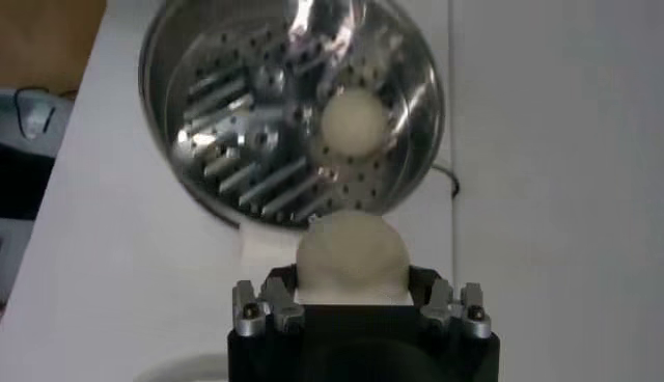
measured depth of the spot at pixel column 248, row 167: 15 in
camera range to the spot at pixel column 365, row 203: 15 in
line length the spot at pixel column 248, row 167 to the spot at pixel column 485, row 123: 19 in
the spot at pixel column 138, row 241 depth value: 18 in
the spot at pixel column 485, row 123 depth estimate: 25 in
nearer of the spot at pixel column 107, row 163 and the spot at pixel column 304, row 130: the spot at pixel column 304, row 130
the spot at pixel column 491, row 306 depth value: 21 in
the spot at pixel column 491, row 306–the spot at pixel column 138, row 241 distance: 21 in
